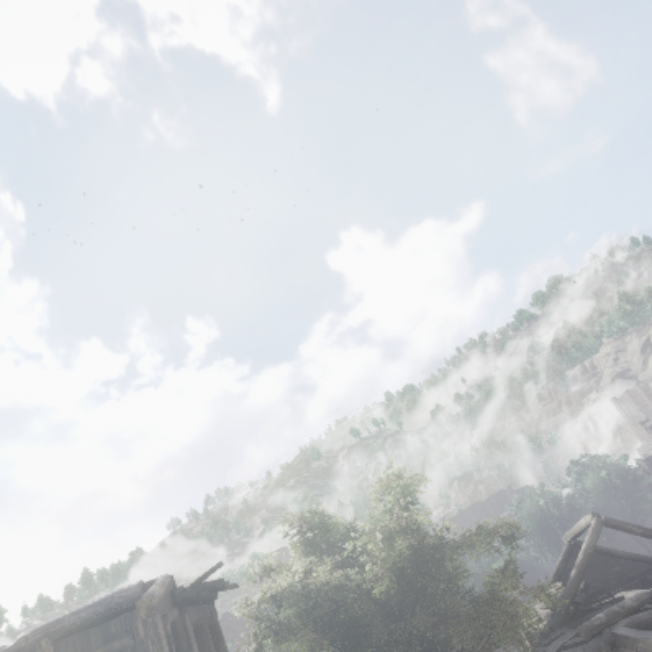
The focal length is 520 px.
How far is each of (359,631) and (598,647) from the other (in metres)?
8.42

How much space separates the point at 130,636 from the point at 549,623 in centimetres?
1934

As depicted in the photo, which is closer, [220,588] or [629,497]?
[220,588]

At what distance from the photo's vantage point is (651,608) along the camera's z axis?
20962 mm

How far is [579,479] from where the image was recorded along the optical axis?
7039 cm

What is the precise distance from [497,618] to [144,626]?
1565cm

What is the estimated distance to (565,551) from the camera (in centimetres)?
2951

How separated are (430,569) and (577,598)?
5802 millimetres

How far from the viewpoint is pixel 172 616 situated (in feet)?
44.1

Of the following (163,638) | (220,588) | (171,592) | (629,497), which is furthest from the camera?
(629,497)

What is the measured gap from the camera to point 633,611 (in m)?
21.2

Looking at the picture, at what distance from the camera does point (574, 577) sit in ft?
80.5

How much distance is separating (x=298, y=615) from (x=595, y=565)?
624 inches

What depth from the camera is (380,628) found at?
22594 mm

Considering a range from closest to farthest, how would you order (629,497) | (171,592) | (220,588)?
1. (171,592)
2. (220,588)
3. (629,497)

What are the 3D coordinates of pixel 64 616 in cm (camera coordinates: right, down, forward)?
(-601, 642, 1226)

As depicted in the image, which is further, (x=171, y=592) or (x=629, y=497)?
(x=629, y=497)

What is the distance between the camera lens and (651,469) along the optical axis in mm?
71046

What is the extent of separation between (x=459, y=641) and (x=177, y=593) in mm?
15846

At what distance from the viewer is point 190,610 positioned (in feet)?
48.4

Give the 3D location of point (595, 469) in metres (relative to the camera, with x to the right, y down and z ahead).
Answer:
(31.49, 16.28, 68.81)

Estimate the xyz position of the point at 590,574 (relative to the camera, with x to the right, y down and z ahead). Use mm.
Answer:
(12736, 11876, 29097)
